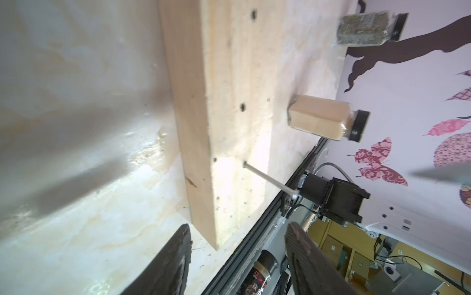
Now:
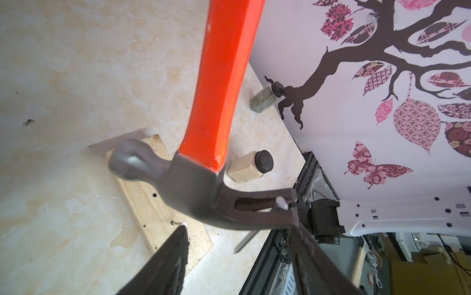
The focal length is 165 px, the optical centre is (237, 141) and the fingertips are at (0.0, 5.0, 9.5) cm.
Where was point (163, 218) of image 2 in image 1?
[239, 154]
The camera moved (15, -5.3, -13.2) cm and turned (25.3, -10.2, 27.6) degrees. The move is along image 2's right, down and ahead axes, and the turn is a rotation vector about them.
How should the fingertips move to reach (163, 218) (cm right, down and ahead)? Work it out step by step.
Same point in image 1: (239, 154)
Lens distortion: small
With the camera's turn undone = (239, 154) rotated by (-25.3, 10.2, -27.6) degrees = (297, 223)
Parallax in x = 297 − 163 = 134 px
Pixels from centre = 297 − 237 = 60 px
Depth = (focal length × move right − pixels from centre × move ahead) ÷ parallax = (165 × 15 − 60 × (-13.2)) ÷ 134 = (2475 − (-792)) ÷ 134 = 3267 ÷ 134 = 24.4 cm
Right of the camera ≈ -11.0 cm
Down from the camera ≈ 10.7 cm
Offset = (right, down, depth) − fingertips = (-11.0, 10.7, 24.4) − (0.0, 5.0, 9.5) = (-11.0, 5.7, 14.9) cm
Between the fingers? no
